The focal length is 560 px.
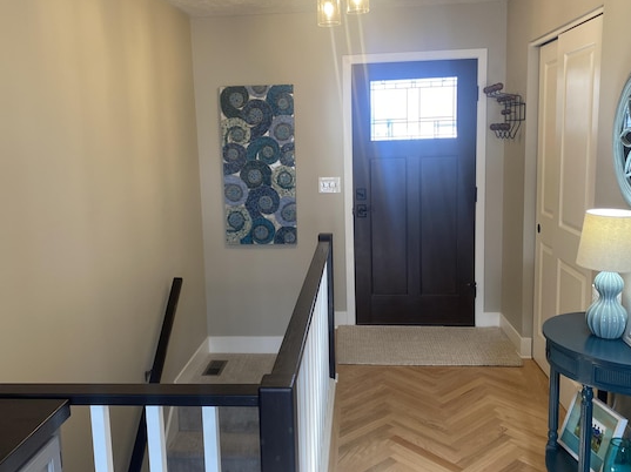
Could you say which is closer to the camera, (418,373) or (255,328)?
(418,373)

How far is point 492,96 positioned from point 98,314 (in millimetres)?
2959

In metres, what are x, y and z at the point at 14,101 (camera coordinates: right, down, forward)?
(-1.09, -0.49, 1.97)

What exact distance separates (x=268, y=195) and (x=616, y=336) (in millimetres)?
2605

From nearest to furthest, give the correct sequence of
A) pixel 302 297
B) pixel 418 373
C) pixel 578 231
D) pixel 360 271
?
pixel 302 297
pixel 578 231
pixel 418 373
pixel 360 271

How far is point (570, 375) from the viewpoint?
7.04ft

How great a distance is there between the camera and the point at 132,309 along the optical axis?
2983mm

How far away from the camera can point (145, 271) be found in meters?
3.16

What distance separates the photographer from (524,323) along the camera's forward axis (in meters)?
3.76

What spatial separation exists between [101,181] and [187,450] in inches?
65.1

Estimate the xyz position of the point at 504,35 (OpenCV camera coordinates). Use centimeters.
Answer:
(133, -141, 392)

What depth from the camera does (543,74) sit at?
3364 mm

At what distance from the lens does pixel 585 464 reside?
2144 mm

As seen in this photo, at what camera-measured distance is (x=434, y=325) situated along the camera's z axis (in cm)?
437

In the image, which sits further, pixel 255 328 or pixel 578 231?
pixel 255 328

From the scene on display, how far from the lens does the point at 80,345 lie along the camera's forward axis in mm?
2425

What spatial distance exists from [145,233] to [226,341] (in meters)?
1.52

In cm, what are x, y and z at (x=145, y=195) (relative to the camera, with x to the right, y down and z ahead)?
(-98, -23, 317)

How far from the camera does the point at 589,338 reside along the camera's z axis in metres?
2.22

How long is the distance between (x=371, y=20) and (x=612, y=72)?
197 cm

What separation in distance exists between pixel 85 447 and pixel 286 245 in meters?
2.15

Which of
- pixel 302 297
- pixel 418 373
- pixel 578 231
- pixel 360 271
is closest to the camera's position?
pixel 302 297

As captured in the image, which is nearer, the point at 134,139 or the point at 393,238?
the point at 134,139
